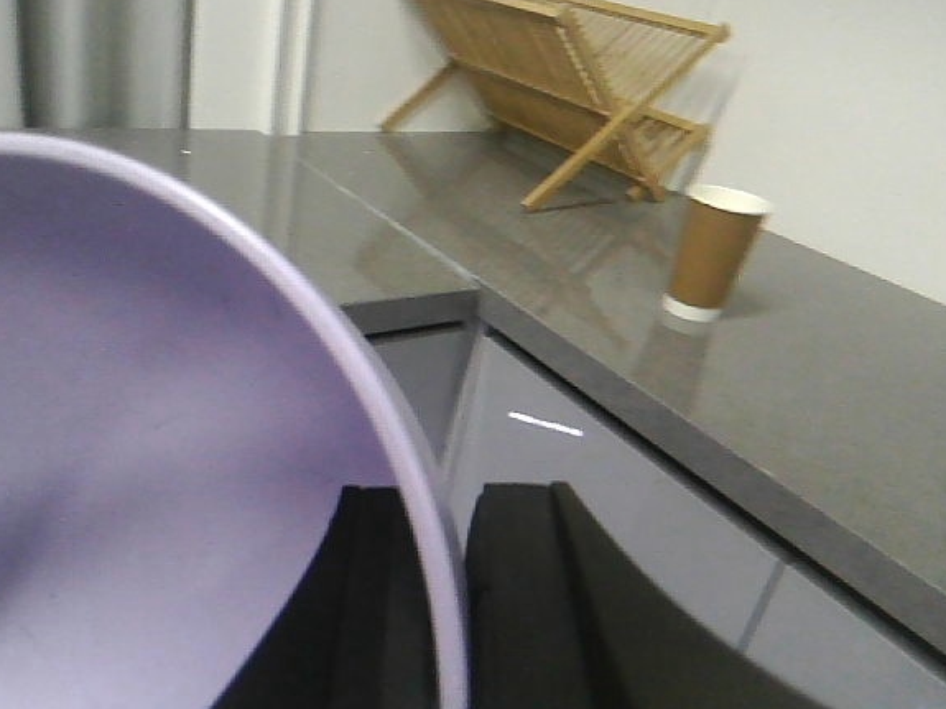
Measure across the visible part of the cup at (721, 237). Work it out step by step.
Real size: about 14.7 cm
Edge pixels: (702, 321), (732, 190)
Size in pixels = sqrt((732 - 702)^2 + (321 - 190)^2) = 134 px
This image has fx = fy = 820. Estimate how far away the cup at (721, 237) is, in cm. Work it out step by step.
Depth = focal length * real size / size in pixels = 820 * 14.7 / 134 = 90.0 cm
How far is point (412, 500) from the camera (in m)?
0.090
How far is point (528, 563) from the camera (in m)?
0.097
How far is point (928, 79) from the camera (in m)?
1.064
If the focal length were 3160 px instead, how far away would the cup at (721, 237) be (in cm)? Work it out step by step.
Depth = focal length * real size / size in pixels = 3160 * 14.7 / 134 = 346.7 cm
